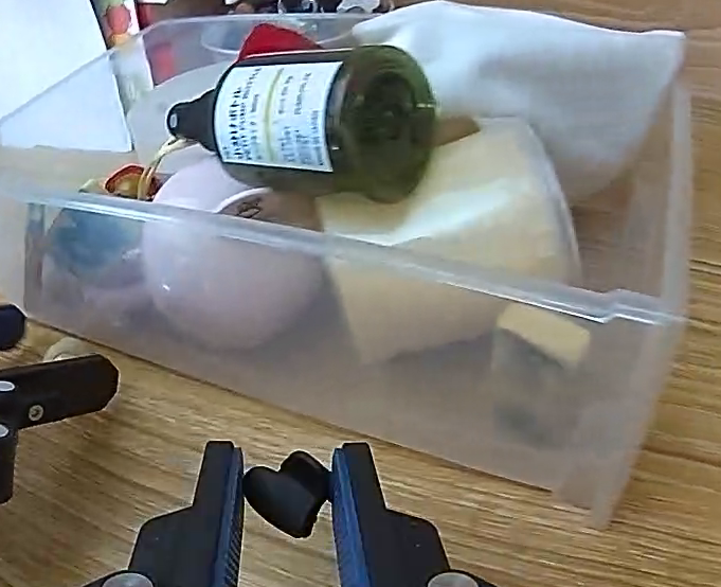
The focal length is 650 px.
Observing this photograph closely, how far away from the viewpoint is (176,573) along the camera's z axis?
0.261ft

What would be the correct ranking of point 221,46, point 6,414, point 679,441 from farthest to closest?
point 221,46, point 679,441, point 6,414

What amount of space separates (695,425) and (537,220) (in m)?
0.085

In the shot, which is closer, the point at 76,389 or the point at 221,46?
the point at 76,389

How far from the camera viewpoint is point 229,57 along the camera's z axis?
0.321 metres

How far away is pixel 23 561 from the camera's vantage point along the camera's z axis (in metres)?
0.167

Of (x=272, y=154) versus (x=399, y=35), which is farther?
(x=399, y=35)

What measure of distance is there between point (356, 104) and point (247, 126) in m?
0.033

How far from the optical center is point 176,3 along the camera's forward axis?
32.2 centimetres

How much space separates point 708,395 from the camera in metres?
0.190

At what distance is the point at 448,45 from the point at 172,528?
15.5 cm

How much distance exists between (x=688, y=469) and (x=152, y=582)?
0.517ft

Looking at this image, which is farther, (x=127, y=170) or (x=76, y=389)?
(x=127, y=170)

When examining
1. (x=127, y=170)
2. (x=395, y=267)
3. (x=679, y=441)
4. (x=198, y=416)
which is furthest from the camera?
(x=127, y=170)

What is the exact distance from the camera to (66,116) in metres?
0.271

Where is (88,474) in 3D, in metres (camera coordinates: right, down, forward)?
(-0.086, 0.058, 0.192)

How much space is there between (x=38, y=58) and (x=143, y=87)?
0.316 ft

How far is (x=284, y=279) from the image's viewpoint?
15.6 cm

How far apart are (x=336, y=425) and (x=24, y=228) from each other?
12.3 centimetres

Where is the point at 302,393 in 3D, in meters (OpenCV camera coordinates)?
(-0.017, 0.030, 0.192)

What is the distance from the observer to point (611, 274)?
0.770 feet

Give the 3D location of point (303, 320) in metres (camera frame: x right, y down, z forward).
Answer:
(-0.014, 0.007, 0.164)

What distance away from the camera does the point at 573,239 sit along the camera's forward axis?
168 mm
